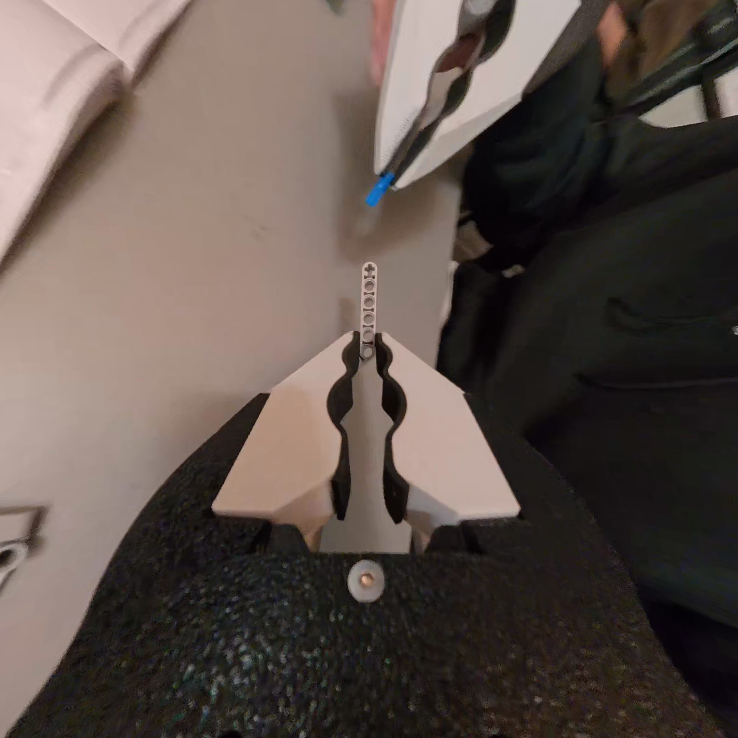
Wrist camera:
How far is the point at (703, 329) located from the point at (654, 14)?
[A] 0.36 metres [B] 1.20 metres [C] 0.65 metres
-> [B]
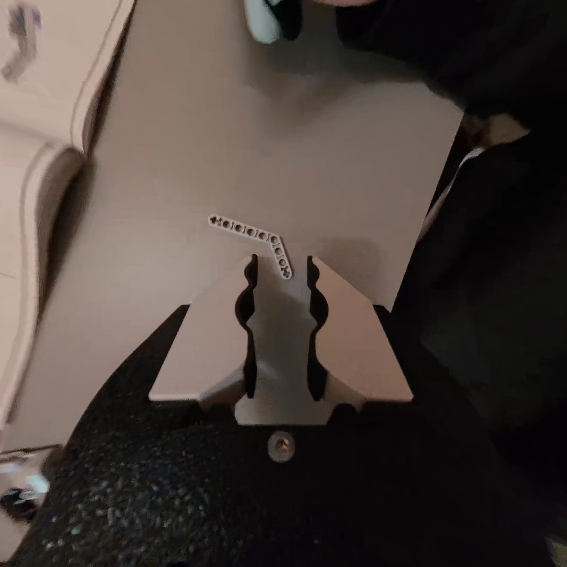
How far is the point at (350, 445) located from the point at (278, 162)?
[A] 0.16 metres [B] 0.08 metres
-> [A]
